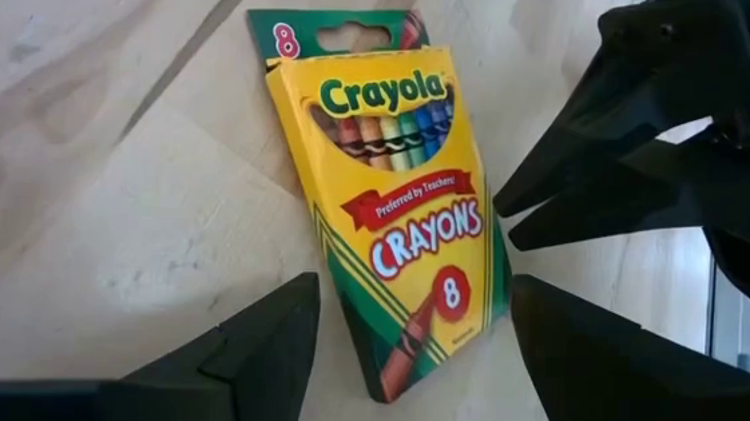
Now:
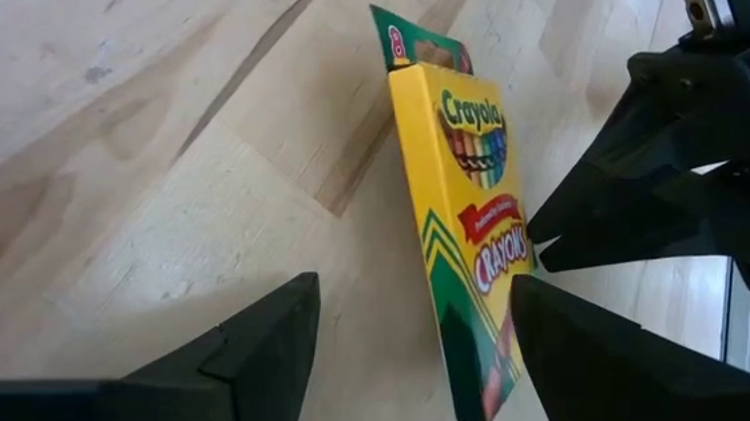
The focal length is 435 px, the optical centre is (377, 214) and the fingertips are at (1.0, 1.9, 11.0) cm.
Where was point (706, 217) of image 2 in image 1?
[687, 183]
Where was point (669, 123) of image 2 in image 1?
[644, 80]
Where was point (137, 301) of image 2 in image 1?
[81, 290]
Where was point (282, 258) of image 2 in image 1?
[240, 242]
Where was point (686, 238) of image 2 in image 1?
[666, 207]
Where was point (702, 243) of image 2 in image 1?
[685, 212]
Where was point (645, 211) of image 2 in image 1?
[618, 185]
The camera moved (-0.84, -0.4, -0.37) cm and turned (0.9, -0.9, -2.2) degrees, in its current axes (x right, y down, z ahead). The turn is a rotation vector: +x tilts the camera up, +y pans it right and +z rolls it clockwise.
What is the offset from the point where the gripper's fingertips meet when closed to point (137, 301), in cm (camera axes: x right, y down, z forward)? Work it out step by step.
Match in image 1: (81, 290)
Lens distortion: small
With the camera's turn undone = (81, 290) rotated by (-0.9, 0.9, 2.2) degrees = (87, 285)
Parallax in x = 87 - 137 = -50 px
Pixels from centre = 87 - 377 = -290 px
Depth = (focal length · move right - pixels from centre · move ahead) / parallax = (435 · (-0.84) - (-290) · (-0.37)) / (-50) = (-365.4 - 107.3) / (-50) = -472.7 / (-50) = 9.5 cm
Right of the camera = (x - centre x) · depth / focal length = (137 - 377) · 9.5 / 435 = -5.2 cm
Down from the camera = (y - centre y) · depth / focal length = (301 - 214) · 9.5 / 435 = 1.9 cm
From the fingertips = (right, down, depth) - fingertips = (-5.2, 1.9, 9.5) - (1.0, 1.9, 11.0) = (-6.2, 0.0, -1.5) cm
Between the fingers? no
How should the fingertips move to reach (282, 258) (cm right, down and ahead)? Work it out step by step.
Match in image 1: (240, 242)
Lens distortion: small
With the camera's turn undone = (240, 242) rotated by (-0.9, 0.9, 2.2) degrees = (246, 244)
Parallax in x = 246 - 282 = -36 px
Pixels from centre = 246 - 377 = -131 px
Depth = (focal length · move right - pixels from centre · move ahead) / parallax = (435 · (-0.84) - (-131) · (-0.37)) / (-36) = (-365.4 - 48.47) / (-36) = -413.87 / (-36) = 11.5 cm
Right of the camera = (x - centre x) · depth / focal length = (282 - 377) · 11.5 / 435 = -2.5 cm
Down from the camera = (y - centre y) · depth / focal length = (258 - 214) · 11.5 / 435 = 1.2 cm
From the fingertips = (right, down, depth) - fingertips = (-2.5, 1.2, 11.5) - (1.0, 1.9, 11.0) = (-3.5, -0.7, 0.5) cm
Between the fingers? maybe
